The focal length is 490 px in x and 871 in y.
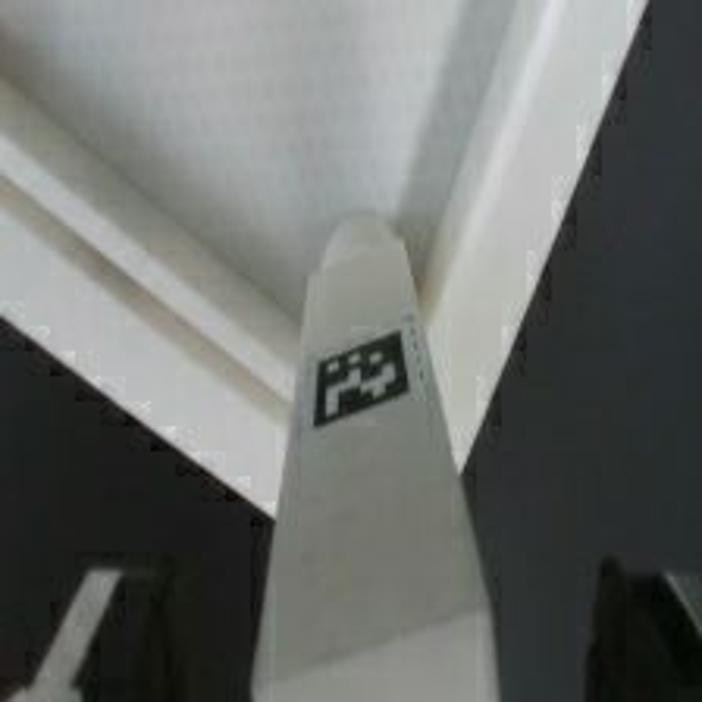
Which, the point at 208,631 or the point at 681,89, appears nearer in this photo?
the point at 681,89

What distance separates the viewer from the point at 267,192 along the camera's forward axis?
0.18 metres

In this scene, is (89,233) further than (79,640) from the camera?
Yes

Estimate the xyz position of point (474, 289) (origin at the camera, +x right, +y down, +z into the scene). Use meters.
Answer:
(0.039, -0.010, 0.162)

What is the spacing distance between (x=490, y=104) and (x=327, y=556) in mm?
119

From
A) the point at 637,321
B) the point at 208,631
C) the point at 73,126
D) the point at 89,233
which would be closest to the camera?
the point at 89,233

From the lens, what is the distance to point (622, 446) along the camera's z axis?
210 mm

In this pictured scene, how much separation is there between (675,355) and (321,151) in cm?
15.0

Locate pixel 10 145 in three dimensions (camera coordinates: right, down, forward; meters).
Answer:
(-0.104, -0.034, 0.149)

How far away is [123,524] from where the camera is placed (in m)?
0.21

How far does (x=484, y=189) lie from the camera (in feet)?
0.51

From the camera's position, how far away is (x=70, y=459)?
0.20 m

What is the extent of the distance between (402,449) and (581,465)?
0.500 ft

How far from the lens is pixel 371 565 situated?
2.86 inches

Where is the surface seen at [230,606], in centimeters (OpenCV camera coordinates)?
(-5.6, 6.6, 22.1)

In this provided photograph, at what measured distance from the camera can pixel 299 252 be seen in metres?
0.18

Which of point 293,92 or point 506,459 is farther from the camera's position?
point 506,459

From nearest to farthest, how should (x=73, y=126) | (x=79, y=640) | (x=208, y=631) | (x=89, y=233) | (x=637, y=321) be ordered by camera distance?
(x=79, y=640) < (x=89, y=233) < (x=73, y=126) < (x=637, y=321) < (x=208, y=631)

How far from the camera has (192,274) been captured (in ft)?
0.54

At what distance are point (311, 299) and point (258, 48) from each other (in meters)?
0.06

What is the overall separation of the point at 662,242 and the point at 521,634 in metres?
0.11

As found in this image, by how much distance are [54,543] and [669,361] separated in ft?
0.85

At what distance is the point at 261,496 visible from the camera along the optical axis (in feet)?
0.58
